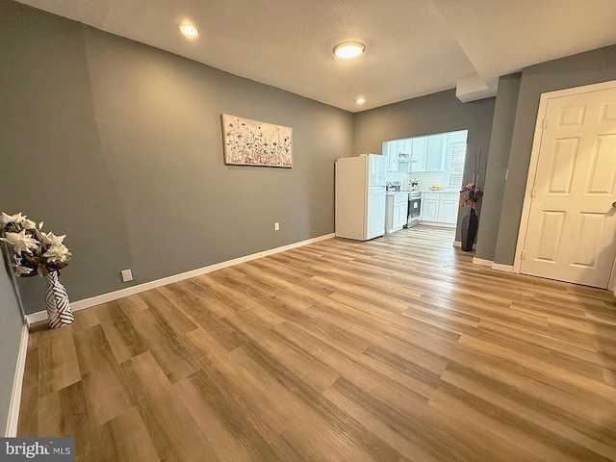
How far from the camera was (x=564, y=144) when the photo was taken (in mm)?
2502

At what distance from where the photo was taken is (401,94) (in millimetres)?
4004

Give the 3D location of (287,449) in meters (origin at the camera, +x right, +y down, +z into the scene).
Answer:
(-0.09, 0.97, 1.04)

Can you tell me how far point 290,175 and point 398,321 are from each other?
2.85 m

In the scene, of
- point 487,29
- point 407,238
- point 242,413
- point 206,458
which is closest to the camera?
point 206,458

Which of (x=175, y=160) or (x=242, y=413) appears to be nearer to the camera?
(x=242, y=413)

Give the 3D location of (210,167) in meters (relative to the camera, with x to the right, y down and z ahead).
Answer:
(-1.25, -0.81, 2.99)

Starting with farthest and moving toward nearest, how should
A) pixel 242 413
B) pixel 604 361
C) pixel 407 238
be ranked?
pixel 407 238
pixel 604 361
pixel 242 413

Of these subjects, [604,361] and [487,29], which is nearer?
[604,361]

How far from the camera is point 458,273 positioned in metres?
2.93

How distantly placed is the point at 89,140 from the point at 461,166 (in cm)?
691

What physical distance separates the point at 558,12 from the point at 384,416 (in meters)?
3.00

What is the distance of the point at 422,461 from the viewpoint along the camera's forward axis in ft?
3.21

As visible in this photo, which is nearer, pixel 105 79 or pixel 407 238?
pixel 105 79

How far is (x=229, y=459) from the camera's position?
1.00 metres

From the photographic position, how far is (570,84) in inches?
94.0

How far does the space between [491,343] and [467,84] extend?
3.45 meters

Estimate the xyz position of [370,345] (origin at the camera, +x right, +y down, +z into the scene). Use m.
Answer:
(0.45, 0.82, 1.69)

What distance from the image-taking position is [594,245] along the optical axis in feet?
8.07

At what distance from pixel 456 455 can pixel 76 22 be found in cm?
396

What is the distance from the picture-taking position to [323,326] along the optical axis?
1.91 m

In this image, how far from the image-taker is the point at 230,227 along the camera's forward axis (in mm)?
3312

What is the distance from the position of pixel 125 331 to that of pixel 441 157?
6.94 meters
